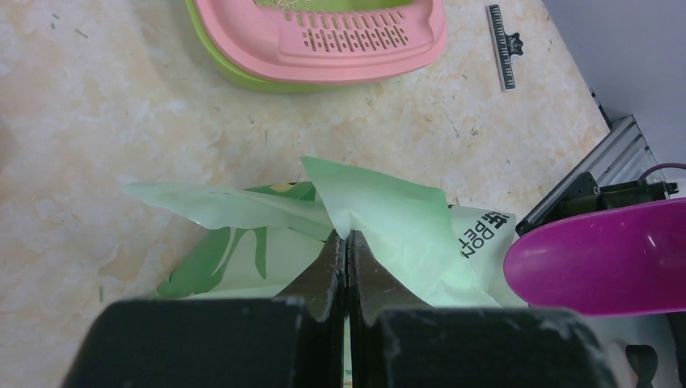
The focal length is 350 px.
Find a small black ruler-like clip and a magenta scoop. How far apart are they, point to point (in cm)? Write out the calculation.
Small black ruler-like clip: pixel (508, 44), depth ≈ 56.5 cm
Magenta scoop: pixel (596, 264), depth ≈ 20.2 cm
Difference in the image plane ≈ 30.8 cm
Depth difference = 56.5 - 20.2 = 36.3 cm
Straight-line distance = √(difference in the image plane² + depth difference²) = √(30.8² + 36.3²) = 47.6 cm
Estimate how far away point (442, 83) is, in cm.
51.0
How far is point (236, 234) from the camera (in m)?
0.34
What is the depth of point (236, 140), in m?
0.38
